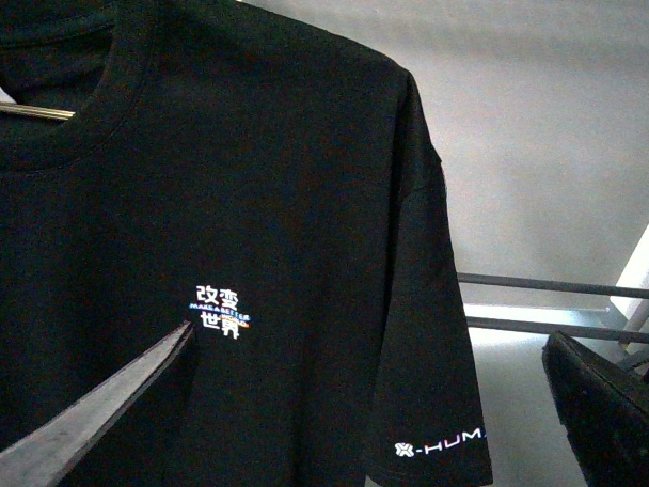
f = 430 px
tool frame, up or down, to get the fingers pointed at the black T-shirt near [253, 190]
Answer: Move the gripper down.
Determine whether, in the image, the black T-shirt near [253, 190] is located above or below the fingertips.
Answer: In the image, the black T-shirt near [253, 190] is above the fingertips.
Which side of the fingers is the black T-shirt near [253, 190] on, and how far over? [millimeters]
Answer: 55 mm to the left, more or less.
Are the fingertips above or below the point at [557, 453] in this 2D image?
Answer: The fingertips appear above the point at [557, 453] in the 2D image.
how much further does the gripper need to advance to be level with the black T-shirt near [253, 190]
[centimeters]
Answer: 16.4 cm along the approach axis.
